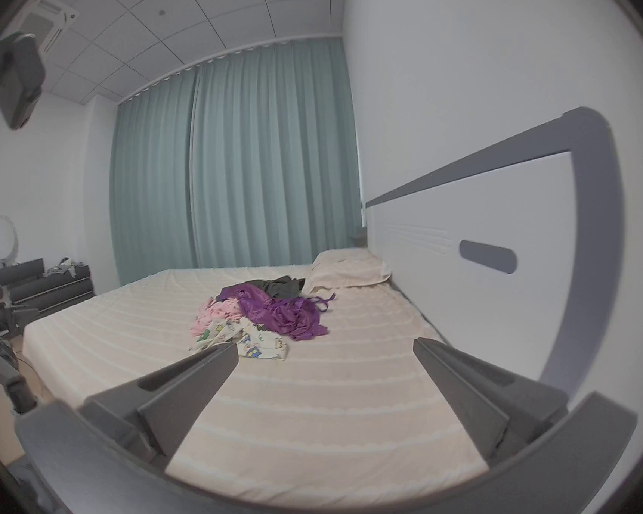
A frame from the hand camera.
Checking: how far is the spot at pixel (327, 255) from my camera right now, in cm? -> 135.0 cm.
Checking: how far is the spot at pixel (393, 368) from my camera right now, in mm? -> 407 mm.
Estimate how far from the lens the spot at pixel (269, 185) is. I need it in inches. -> 68.1 in.
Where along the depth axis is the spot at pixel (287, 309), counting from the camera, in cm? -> 62.4 cm.
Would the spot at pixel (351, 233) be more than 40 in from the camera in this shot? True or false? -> True.
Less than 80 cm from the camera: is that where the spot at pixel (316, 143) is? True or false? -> False.
